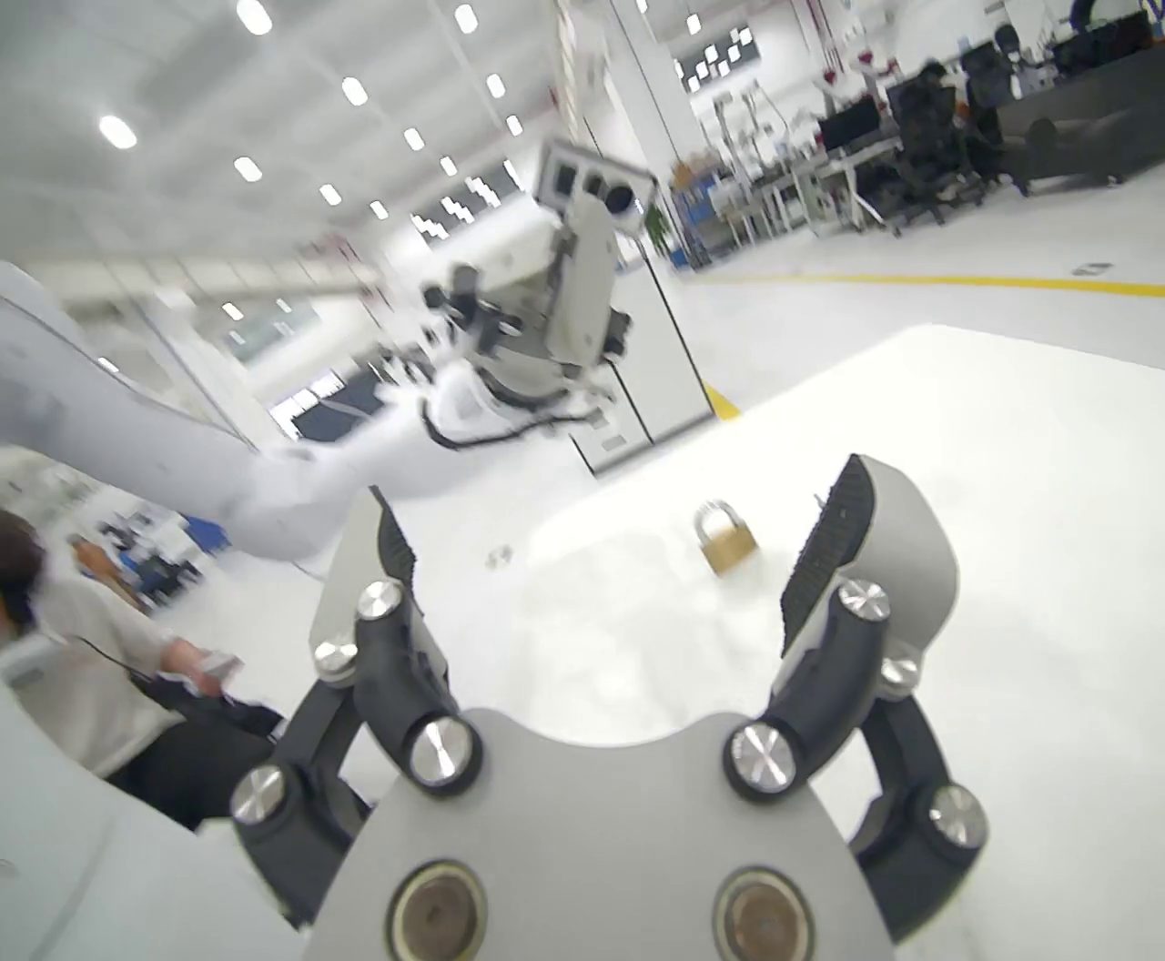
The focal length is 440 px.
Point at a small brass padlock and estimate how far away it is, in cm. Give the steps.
Location: (730, 545)
Edges: (701, 548), (742, 520)
Apparent size = √((742 − 701)² + (548 − 520)²) = 50 px
True size ≈ 4.2 cm
Distance = focal length × true size / apparent size = 440 × 4.2 / 50 = 37.0 cm
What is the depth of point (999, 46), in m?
2.831
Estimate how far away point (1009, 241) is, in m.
2.451
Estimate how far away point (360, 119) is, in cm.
469.3
